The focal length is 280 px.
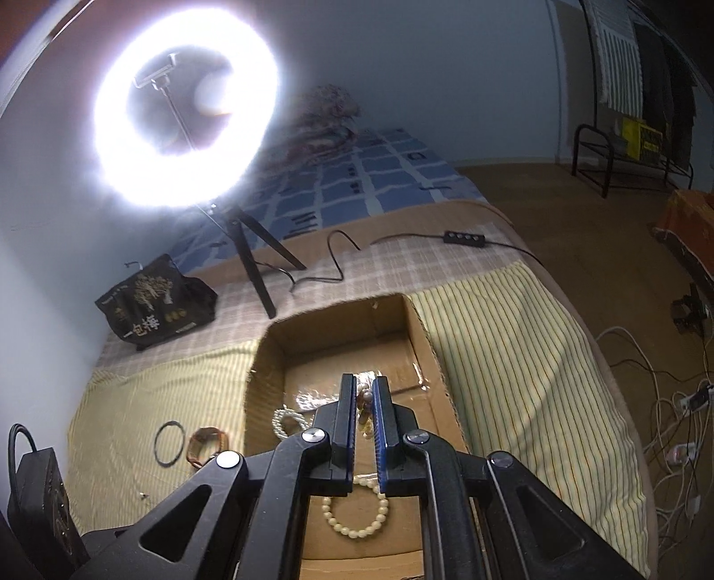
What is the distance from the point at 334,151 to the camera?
0.975 m

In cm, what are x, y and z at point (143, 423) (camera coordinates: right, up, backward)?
(-35.1, -18.3, -31.3)

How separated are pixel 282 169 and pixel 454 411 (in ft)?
3.619

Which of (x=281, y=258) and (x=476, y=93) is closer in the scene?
(x=281, y=258)

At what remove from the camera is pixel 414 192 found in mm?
627

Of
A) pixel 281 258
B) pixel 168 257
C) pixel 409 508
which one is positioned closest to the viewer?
pixel 409 508

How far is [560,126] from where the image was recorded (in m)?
1.183

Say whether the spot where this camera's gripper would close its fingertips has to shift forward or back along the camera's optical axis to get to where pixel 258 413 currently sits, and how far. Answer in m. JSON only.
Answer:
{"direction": "forward", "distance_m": 0.117}

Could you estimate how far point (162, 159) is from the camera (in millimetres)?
258

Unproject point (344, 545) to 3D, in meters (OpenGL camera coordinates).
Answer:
(-0.013, -0.210, -0.178)

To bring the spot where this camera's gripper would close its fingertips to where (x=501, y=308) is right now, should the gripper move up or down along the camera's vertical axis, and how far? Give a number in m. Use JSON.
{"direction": "up", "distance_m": 0.039}

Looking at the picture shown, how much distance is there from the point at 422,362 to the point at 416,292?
0.126m

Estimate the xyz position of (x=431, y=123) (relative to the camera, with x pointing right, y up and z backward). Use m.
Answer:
(0.422, 1.087, -1.292)

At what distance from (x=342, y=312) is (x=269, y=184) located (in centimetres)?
89.8

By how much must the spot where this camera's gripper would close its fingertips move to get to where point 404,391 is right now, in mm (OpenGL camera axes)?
(45, -48, -146)

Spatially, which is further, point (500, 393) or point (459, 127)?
point (459, 127)

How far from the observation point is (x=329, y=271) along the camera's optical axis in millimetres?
453

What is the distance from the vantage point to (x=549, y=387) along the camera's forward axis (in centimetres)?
23.0

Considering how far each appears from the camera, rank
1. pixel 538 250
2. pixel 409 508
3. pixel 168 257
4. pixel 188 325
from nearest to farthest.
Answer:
pixel 409 508 < pixel 168 257 < pixel 188 325 < pixel 538 250

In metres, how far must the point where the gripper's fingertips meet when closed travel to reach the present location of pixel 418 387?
0.162

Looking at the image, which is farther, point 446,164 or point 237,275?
point 446,164

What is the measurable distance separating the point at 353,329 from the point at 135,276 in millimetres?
382

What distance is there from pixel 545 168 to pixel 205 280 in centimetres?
198.6

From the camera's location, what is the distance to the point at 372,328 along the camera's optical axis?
320mm

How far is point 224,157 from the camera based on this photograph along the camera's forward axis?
11.05 inches

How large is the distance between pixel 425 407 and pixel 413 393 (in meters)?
0.020

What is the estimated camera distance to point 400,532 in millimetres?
179
